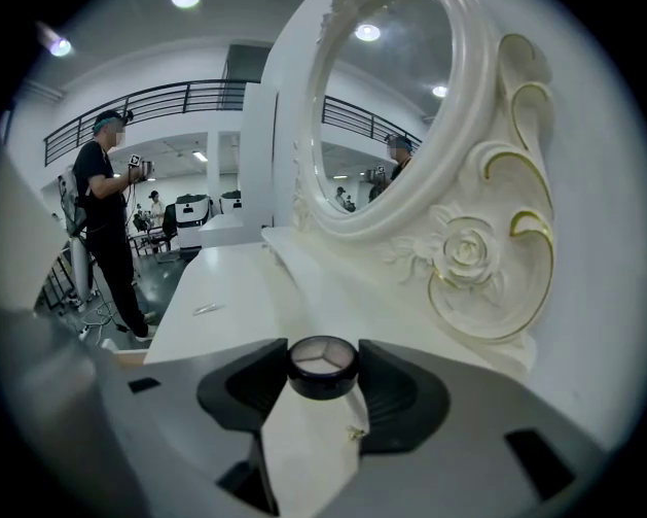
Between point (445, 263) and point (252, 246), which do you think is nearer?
point (445, 263)

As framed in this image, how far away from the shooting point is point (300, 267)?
0.29 m

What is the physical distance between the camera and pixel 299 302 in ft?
1.11

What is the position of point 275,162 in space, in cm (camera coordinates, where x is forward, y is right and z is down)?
(103.6, -36.4, -73.0)

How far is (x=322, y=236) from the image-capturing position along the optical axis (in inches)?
15.57

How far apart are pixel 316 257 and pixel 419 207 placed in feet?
0.77

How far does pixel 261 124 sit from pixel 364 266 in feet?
4.35

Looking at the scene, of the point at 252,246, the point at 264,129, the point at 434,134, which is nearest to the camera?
the point at 434,134

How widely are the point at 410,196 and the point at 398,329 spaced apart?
6.15 inches

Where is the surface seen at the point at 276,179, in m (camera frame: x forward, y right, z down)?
(1.032, -0.343, -0.575)

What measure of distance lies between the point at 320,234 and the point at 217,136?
3.59 metres

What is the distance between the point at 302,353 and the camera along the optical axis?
8.9 cm

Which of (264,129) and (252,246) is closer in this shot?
(252,246)

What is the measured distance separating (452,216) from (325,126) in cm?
48.2

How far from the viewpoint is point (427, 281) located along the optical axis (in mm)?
162

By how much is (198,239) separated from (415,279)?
2935mm

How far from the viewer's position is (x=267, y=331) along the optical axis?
0.25 metres

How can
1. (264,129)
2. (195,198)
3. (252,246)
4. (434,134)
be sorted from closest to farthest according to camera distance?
(434,134) < (252,246) < (264,129) < (195,198)

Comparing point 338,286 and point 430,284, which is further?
point 338,286

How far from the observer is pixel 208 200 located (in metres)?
2.25

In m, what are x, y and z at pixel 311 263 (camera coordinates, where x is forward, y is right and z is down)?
(0.317, -0.025, 0.008)

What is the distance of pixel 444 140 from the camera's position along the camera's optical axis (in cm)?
10.8

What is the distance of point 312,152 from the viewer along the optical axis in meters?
0.44
